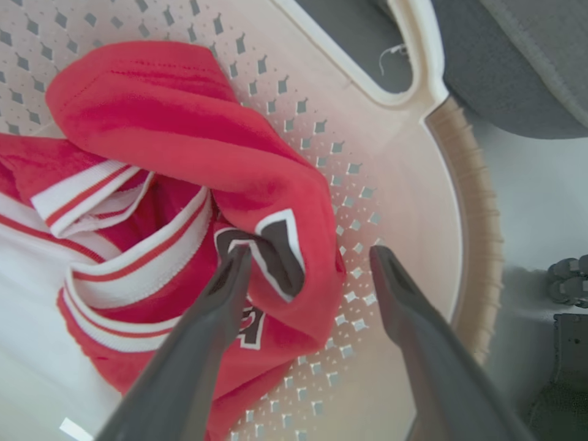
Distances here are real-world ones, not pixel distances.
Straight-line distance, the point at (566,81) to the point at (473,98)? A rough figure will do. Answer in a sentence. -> Measured point to point, the point at (566,81) and the point at (473,98) are 6 centimeters apart.
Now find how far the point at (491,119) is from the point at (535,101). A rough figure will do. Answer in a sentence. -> As the crow flies, the point at (535,101) to the point at (491,119) is 3 centimeters.
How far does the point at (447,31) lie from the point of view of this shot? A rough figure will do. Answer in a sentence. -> The point at (447,31) sits 19 centimeters from the camera.
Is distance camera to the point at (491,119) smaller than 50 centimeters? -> yes
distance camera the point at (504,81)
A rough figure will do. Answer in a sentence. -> The distance between the lens and the point at (504,81) is 19 centimeters.
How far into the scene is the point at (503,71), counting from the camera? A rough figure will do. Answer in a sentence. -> In camera coordinates, the point at (503,71) has a depth of 19 centimeters.
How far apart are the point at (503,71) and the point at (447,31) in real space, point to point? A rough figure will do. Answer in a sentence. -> Taking depth into account, the point at (503,71) and the point at (447,31) are 5 centimeters apart.
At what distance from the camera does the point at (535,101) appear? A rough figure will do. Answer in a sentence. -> The z-distance from the camera to the point at (535,101) is 19 centimeters.
